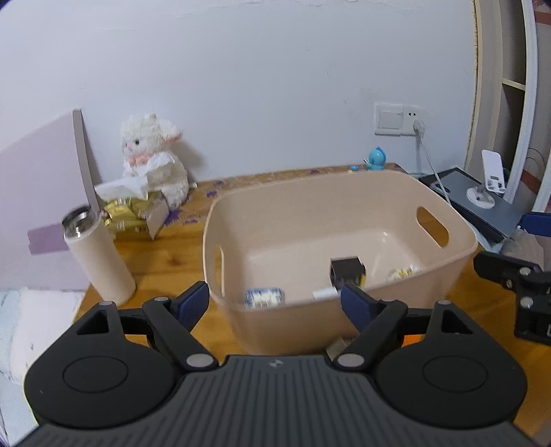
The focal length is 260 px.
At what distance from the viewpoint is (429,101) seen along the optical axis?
0.60m

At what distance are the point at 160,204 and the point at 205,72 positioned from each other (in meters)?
0.33

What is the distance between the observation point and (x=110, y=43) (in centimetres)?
41.5

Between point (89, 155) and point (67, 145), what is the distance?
89 mm

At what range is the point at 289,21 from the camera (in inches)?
18.14

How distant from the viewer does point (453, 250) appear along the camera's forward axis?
10.71 inches

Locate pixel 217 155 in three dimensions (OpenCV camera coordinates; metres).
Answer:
(-0.155, -0.180, 0.641)

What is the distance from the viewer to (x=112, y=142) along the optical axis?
22.43 inches

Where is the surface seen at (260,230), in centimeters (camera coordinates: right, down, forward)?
(-2.4, 0.9, 39.1)

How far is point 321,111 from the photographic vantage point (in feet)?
1.98

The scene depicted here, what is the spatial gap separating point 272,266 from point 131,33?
63.4 centimetres

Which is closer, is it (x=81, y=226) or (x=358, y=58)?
(x=81, y=226)

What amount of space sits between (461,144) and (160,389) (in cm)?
97.3

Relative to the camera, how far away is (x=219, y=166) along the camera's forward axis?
65.9 centimetres

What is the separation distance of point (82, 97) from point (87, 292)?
1.678 feet

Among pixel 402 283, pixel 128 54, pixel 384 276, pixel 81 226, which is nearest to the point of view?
pixel 402 283

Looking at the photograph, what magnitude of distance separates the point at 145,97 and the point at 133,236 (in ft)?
1.14

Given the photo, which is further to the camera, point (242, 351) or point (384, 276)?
point (384, 276)

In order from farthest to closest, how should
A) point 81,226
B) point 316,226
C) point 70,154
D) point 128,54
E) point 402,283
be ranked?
1. point 70,154
2. point 128,54
3. point 316,226
4. point 81,226
5. point 402,283

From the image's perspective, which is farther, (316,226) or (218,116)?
(218,116)

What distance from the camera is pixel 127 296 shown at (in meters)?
0.34

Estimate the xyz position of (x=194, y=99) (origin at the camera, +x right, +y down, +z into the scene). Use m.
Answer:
(-0.200, -0.304, 0.548)

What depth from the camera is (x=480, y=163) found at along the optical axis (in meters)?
0.71
